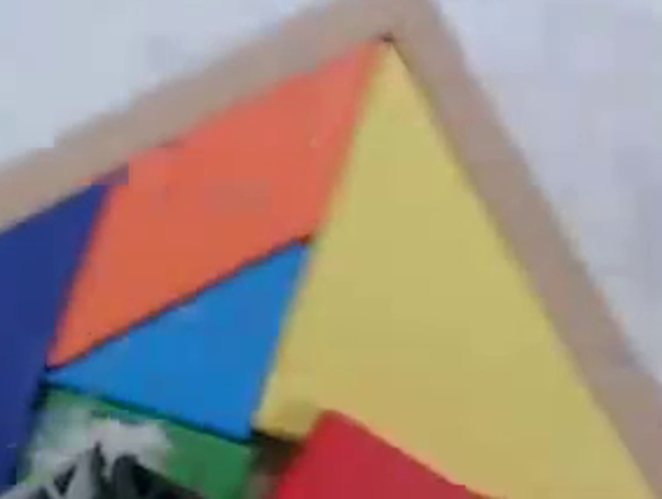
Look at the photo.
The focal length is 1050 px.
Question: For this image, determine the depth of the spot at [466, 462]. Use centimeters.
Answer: Looks like 17.3 cm.

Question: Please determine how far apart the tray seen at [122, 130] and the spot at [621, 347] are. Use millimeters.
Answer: Straight line: 91 mm.

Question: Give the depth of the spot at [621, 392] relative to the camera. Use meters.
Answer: It's roughly 0.179 m from the lens.

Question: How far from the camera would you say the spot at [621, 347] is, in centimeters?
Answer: The camera is 18.1 cm from the spot at [621, 347].

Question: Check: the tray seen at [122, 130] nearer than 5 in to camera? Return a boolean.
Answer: False

